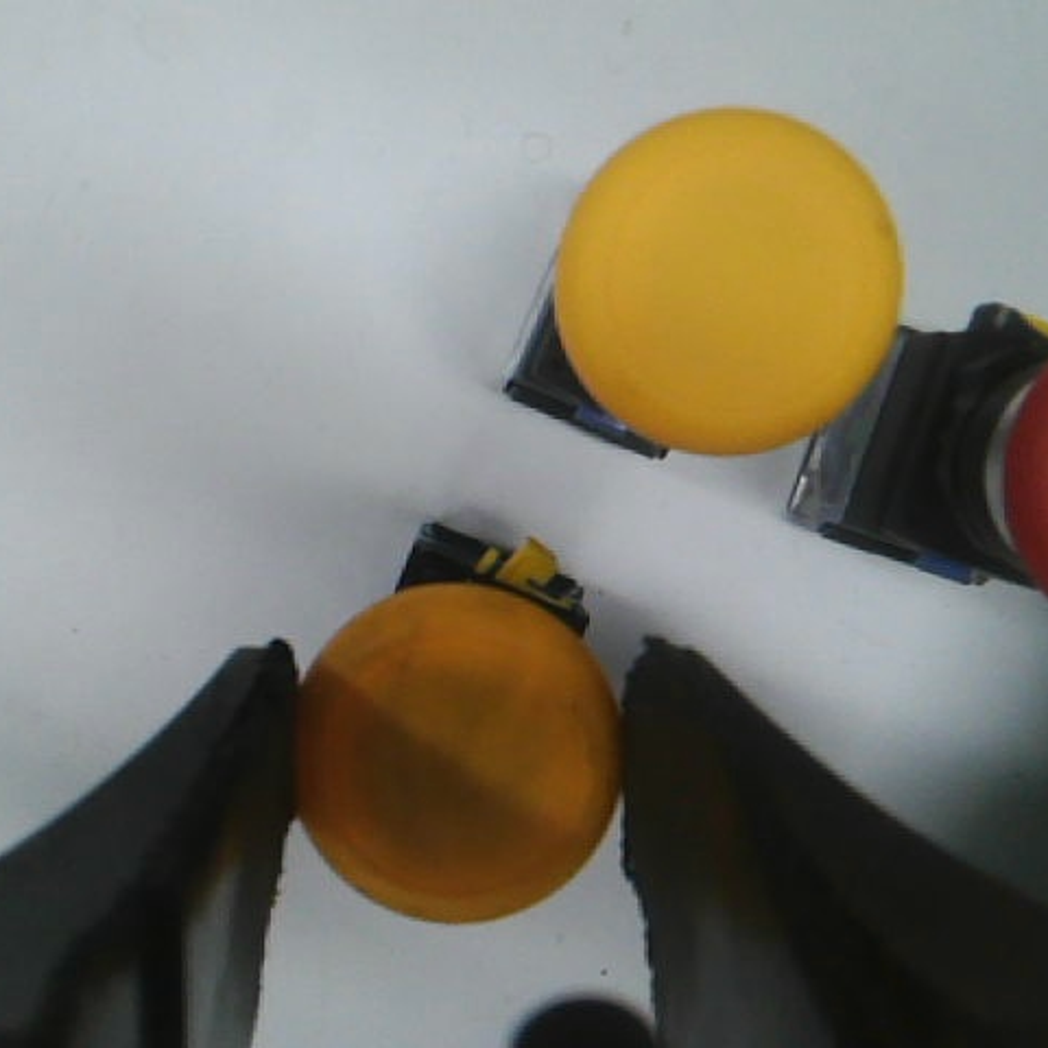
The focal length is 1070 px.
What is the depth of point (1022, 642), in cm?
20.0
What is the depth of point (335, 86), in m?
0.191
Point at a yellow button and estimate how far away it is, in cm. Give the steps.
Location: (730, 289)
Edges: (557, 281), (900, 281)
Span in pixels = 900 - 557 = 343 px
True span ~ 3.8 cm
Depth = focal length * true span / span in pixels = 1070 * 3.8 / 343 = 11.9 cm
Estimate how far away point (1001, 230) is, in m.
0.196
